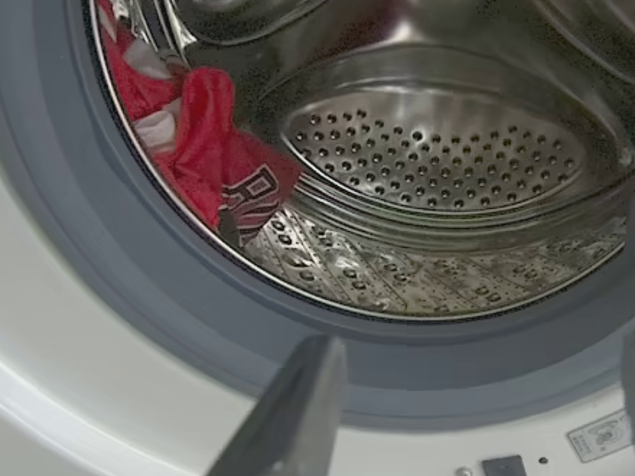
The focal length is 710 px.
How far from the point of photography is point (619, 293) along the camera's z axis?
0.341 metres

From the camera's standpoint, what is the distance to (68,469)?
0.400 metres

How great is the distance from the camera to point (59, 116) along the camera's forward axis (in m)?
0.346

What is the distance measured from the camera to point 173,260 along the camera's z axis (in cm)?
39.0

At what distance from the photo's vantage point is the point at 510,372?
0.357 metres

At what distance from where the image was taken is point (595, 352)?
324mm

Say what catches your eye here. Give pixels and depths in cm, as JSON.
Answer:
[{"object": "clothes", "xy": [196, 126], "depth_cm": 52.2}]

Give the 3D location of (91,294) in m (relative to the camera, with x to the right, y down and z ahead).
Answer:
(-0.105, 0.029, 0.373)

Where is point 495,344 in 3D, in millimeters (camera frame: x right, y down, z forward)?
(95, 58, 377)

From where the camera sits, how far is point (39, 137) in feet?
1.115

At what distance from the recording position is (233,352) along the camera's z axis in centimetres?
36.9
